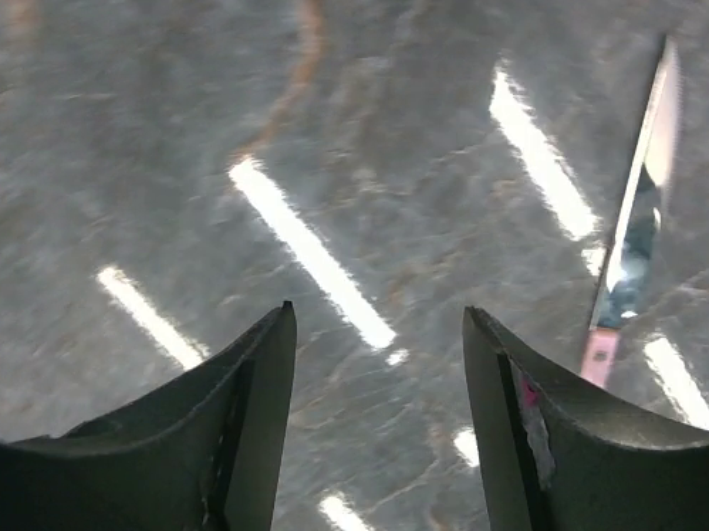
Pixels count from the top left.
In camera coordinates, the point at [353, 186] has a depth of 23 centimetres.
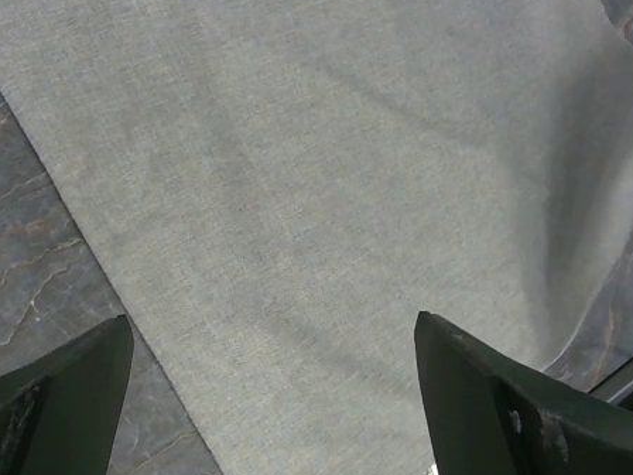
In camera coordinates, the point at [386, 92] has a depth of 41 centimetres.
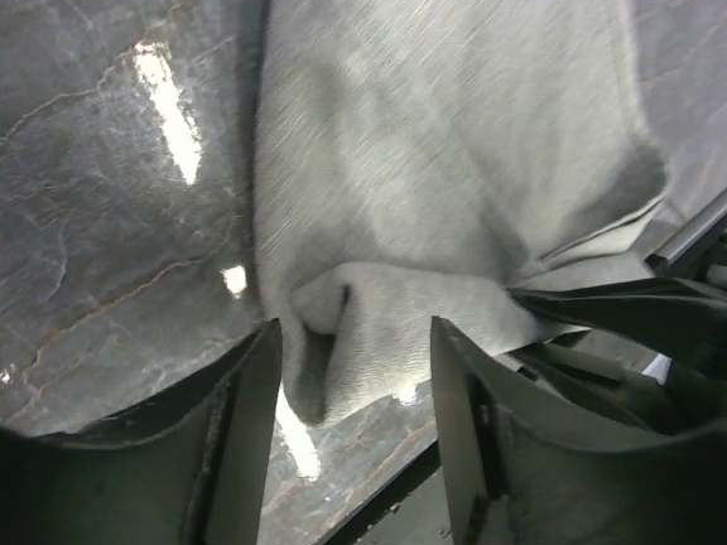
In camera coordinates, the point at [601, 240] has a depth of 29 centimetres.
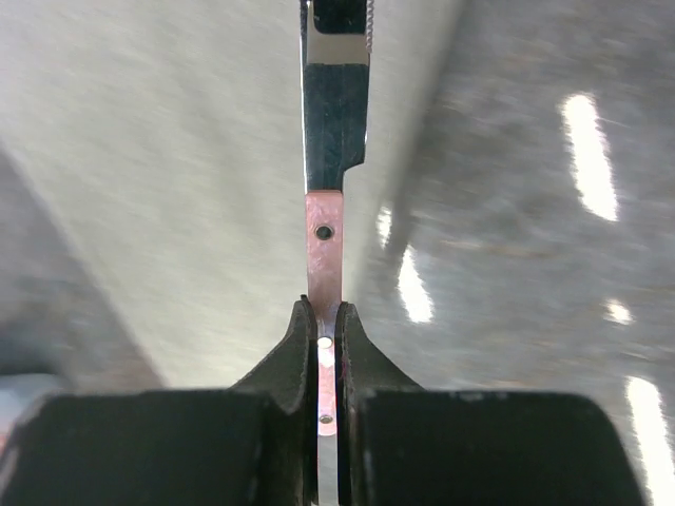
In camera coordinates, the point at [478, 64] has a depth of 17 centimetres.
